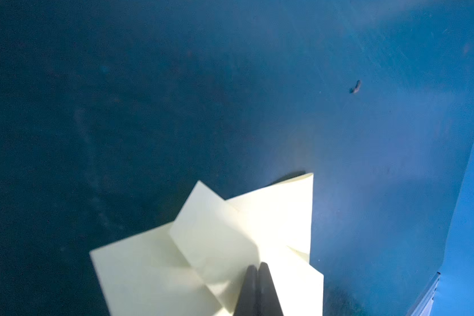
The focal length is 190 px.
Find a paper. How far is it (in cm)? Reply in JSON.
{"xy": [173, 270], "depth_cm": 7.2}
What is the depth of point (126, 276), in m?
0.064
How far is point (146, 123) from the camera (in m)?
0.062
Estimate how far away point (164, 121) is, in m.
0.065
